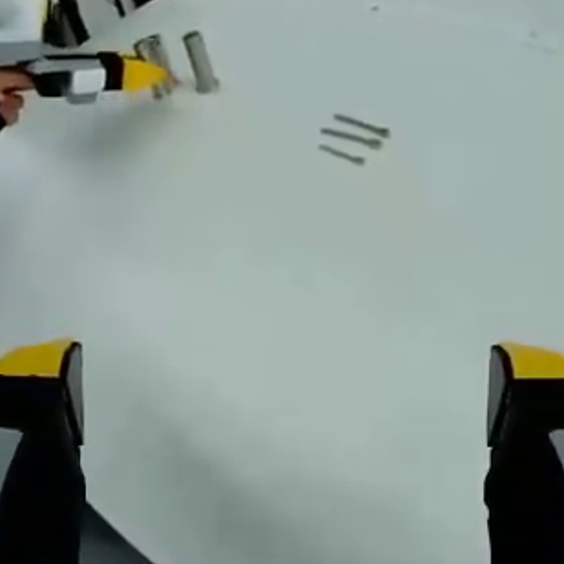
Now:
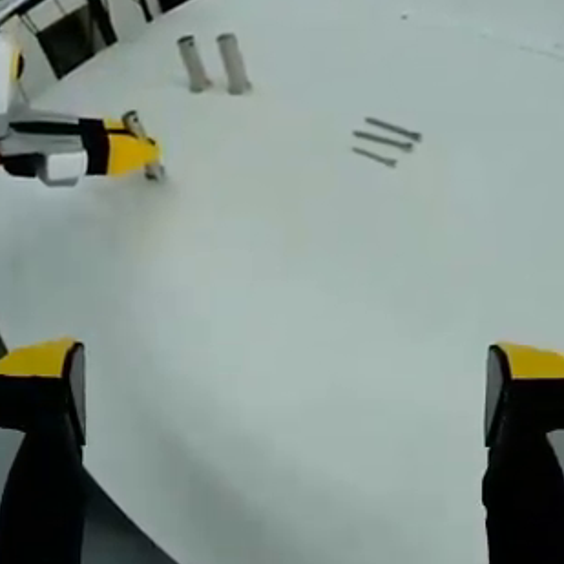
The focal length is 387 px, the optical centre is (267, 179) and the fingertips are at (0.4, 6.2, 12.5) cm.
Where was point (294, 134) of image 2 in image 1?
[263, 132]
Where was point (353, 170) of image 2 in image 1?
[325, 168]
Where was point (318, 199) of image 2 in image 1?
[287, 199]
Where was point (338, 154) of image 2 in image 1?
[308, 152]
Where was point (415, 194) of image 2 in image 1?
[388, 191]
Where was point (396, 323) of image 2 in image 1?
[375, 323]
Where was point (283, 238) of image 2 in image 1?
[254, 239]
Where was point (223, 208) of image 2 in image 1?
[194, 210]
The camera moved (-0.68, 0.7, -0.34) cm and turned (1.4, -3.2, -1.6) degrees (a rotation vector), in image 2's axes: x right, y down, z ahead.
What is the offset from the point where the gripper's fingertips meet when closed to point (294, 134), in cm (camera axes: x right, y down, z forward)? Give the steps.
Match in image 1: (263, 132)
Lens distortion: small
Corrected for the turn = (263, 132) rotated by (-1.4, 3.2, 1.6) degrees = (286, 142)
Shift in x = 286 - 294 = -8 px, too small to triangulate
Estimated depth ~ 33.5 cm
Right of the camera = (x - centre x) * depth / focal length = (294 - 267) * 33.5 / 387 = 2.3 cm
Down from the camera = (y - centre y) * depth / focal length = (134 - 179) * 33.5 / 387 = -3.9 cm
From the fingertips = (right, down, depth) - fingertips = (2.3, -3.9, 33.5) - (0.4, 6.2, 12.5) = (1.9, -10.1, 21.0) cm
Between the fingers? no
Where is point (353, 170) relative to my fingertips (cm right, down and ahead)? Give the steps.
Match in image 1: (325, 168)
Lens distortion: small
Corrected for the turn = (325, 168) rotated by (-1.4, 3.2, 1.6) degrees = (347, 179)
Shift in y = 179 - 170 = 9 px, too small to triangulate
Estimated depth ~ 28.8 cm
Right of the camera = (x - centre x) * depth / focal length = (353 - 267) * 28.8 / 387 = 6.4 cm
Down from the camera = (y - centre y) * depth / focal length = (170 - 179) * 28.8 / 387 = -0.7 cm
From the fingertips = (right, down, depth) - fingertips = (6.4, -0.7, 28.8) - (0.4, 6.2, 12.5) = (6.0, -6.9, 16.3) cm
Between the fingers? no
